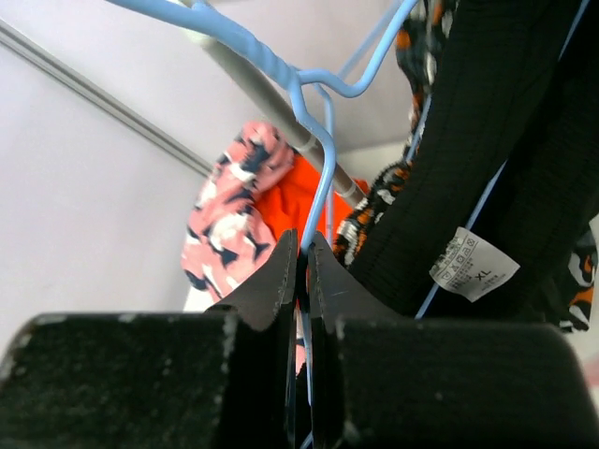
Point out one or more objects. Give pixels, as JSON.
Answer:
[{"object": "black shorts", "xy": [468, 112]}, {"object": "blue hanger", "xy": [327, 173]}]

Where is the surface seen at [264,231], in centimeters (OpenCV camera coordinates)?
(-5.8, 1.1, 54.7)

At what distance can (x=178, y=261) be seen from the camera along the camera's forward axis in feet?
3.081

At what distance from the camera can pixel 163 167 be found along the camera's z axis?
919mm

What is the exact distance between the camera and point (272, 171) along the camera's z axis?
561mm

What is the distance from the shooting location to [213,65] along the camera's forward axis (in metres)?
0.582

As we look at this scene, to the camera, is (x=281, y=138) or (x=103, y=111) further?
(x=103, y=111)

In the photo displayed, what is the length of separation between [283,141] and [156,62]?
0.869 ft

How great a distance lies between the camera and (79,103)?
767mm

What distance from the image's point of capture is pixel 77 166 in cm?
75.6

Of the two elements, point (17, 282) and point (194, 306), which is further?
point (194, 306)

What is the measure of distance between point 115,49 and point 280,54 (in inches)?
11.26

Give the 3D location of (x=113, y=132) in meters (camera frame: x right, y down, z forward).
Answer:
(-0.434, -0.210, 0.825)

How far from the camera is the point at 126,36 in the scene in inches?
22.36

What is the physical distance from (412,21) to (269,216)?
34.5cm

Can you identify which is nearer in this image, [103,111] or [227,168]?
[227,168]

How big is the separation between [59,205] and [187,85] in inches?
14.46

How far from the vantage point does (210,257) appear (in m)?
0.569
